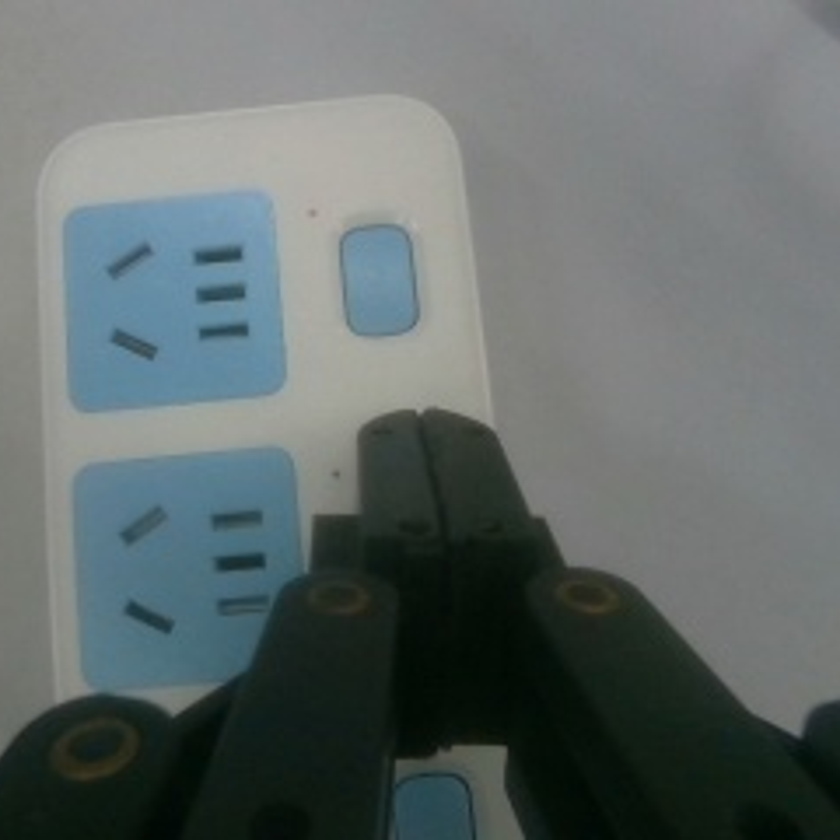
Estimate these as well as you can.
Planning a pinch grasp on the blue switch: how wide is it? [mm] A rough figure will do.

About 11 mm

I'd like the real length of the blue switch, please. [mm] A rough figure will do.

About 18 mm

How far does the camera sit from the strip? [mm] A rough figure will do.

About 120 mm

